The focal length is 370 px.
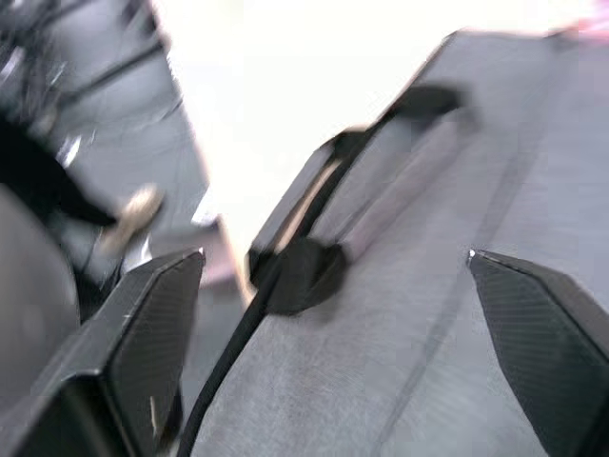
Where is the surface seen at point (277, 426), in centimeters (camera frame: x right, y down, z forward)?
(-1.3, 10.0, 18.8)

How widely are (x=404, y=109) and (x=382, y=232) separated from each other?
0.090 m

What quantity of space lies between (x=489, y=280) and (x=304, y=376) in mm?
130

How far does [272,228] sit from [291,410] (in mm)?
126

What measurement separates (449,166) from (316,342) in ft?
0.438

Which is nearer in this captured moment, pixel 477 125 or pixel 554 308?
pixel 554 308

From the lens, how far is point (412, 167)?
0.224 meters

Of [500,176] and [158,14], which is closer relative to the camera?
[500,176]

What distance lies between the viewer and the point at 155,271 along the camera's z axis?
7.5cm

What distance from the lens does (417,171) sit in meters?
0.224

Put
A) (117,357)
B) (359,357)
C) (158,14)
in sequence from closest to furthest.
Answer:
(117,357)
(359,357)
(158,14)

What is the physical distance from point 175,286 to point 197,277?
0.054ft

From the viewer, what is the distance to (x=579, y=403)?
0.063 metres

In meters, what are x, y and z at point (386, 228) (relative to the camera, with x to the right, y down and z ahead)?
(0.049, 0.000, 0.219)

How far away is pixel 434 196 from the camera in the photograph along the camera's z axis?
22.2 centimetres

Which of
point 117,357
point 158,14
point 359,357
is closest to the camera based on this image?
point 117,357

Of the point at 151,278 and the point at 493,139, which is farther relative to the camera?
the point at 493,139

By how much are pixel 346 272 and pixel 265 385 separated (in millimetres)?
75

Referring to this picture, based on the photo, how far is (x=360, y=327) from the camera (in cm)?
19.3

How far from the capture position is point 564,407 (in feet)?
0.218

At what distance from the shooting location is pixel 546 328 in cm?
6.9

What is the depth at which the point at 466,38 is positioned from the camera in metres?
0.291

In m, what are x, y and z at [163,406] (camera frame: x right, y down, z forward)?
(-0.026, 0.033, 0.070)
